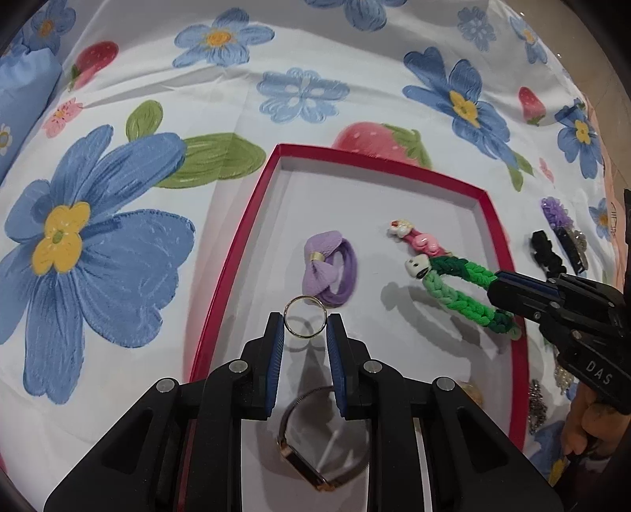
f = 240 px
depth of the surface at [458, 302]
I need it in cm.
Roughly 12.3 centimeters.
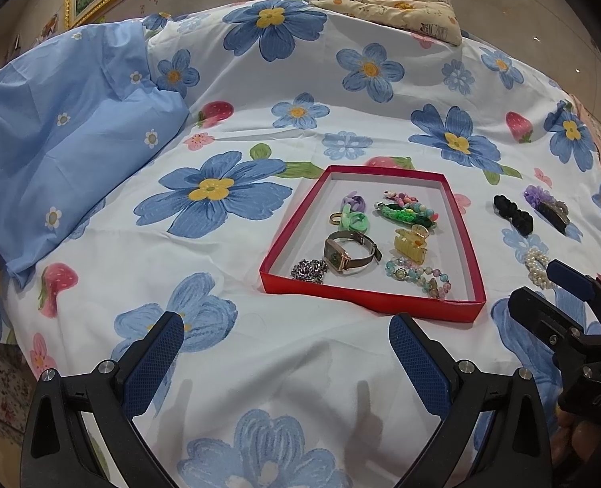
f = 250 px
depth of the surface at [210, 229]
I need it in cm.
Roughly 31.8 centimeters.
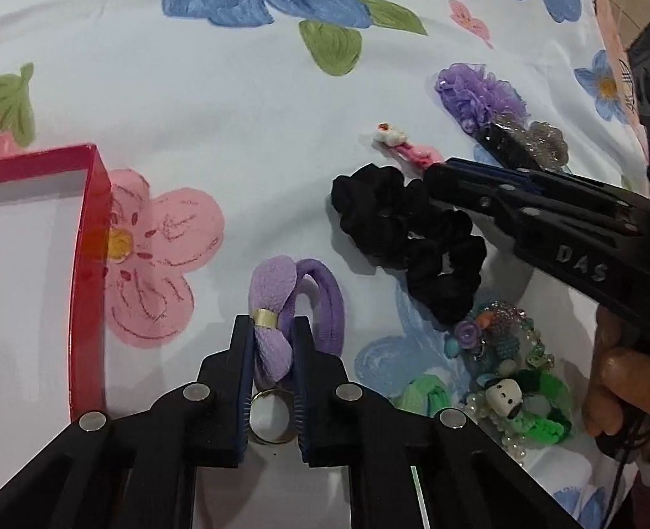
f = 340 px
depth of the surface at [468, 149]
I need it in cm.
Roughly 22.3 centimeters.
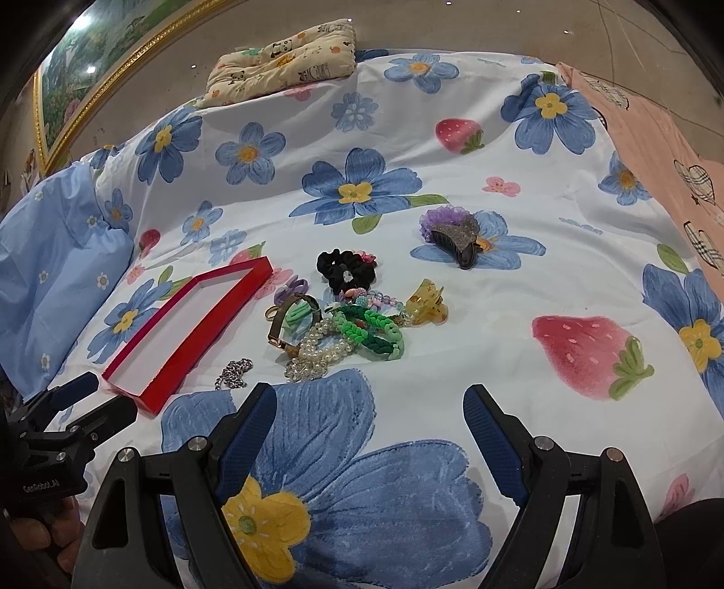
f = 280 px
depth of the surface at [327, 326]
I need it in cm.
Roughly 28.3 centimeters.
